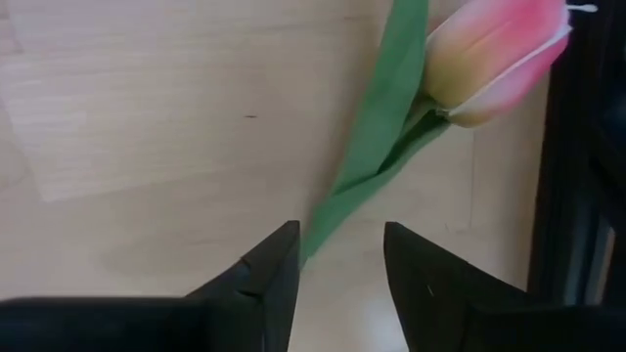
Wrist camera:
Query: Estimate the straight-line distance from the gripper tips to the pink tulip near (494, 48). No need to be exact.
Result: 0.08 m
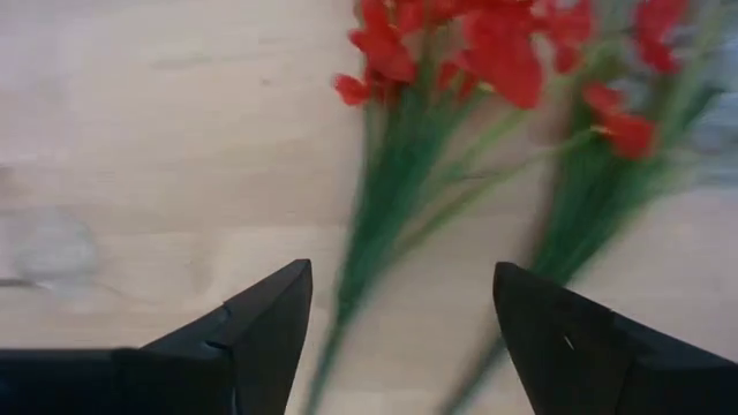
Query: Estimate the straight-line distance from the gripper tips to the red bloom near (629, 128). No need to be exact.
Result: 0.12 m
